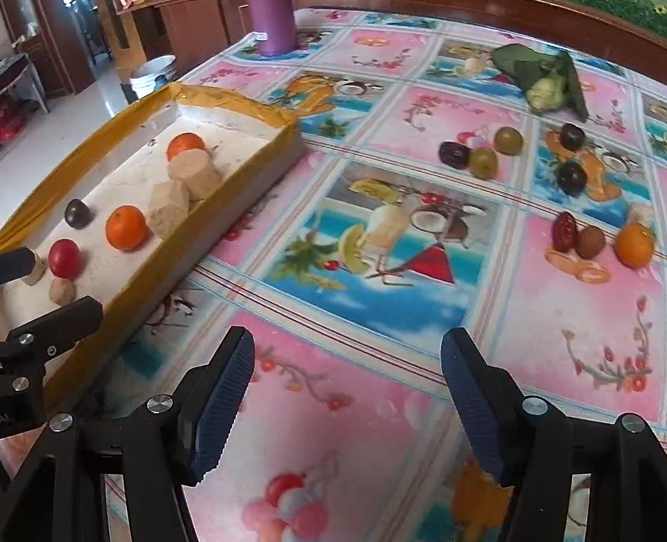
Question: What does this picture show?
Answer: A robot gripper's black fingers reach over a table with a patterned cloth, where small fruit-like items lie loose and in a shallow box.

Question: Nearer to camera: the tray at x=252, y=184, or the point at x=268, y=351?
Answer: The point at x=268, y=351 is nearer the lens.

Question: What's the distance between the orange at x=634, y=245 and the point at x=268, y=351?
Answer: The distance is about 24.6 centimetres.

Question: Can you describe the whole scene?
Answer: A table is covered with a checked cloth printed with drinks, fruit and flowers in pink and blue squares. On the left sits a shallow white box with a yellow-brown rim holding small round items and pale chunks, while more small dark, green and orange items and a leafy green vegetable lie to the right. Black gripper parts fill the bottom and left edges, and a tiled floor with a white bucket is visible in the background.

Question: Depth-wise, the point at x=403, y=169 or the orange at x=634, y=245: which comes first?
Answer: The orange at x=634, y=245.

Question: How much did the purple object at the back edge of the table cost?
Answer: The photo can't show what the purple object cost.

